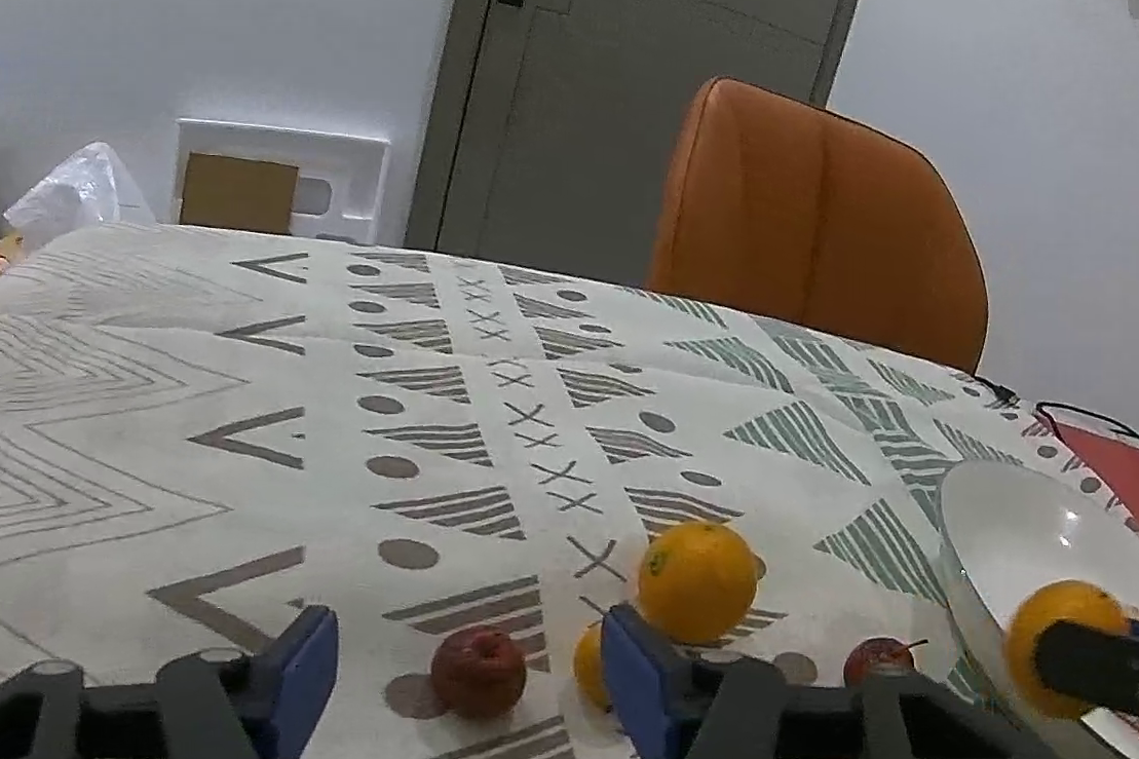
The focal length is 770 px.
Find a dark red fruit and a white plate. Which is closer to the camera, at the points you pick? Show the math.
Dark red fruit: pixel (478, 670), depth ≈ 18.8 cm
White plate: pixel (1014, 531), depth ≈ 30.3 cm
Compare the depths: 18.8 < 30.3
Closer: dark red fruit
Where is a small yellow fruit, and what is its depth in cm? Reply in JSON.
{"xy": [699, 572], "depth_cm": 21.8}
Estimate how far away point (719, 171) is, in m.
0.66
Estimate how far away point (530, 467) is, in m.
0.29
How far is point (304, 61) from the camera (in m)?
1.43
